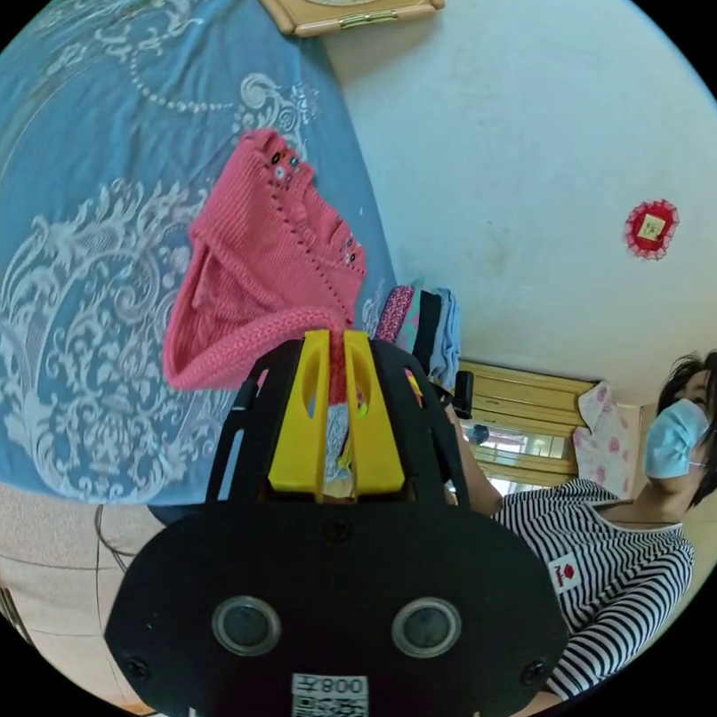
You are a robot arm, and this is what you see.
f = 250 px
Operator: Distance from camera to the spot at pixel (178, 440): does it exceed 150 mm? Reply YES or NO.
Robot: YES
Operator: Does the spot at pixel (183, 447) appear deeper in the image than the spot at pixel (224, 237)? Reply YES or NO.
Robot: YES
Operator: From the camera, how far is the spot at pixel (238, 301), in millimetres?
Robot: about 422 mm
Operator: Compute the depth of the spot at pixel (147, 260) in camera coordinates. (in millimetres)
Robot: about 266 mm
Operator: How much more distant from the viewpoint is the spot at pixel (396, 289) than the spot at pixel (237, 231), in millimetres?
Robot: about 1086 mm
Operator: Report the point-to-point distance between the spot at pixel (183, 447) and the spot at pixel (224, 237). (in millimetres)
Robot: about 394 mm
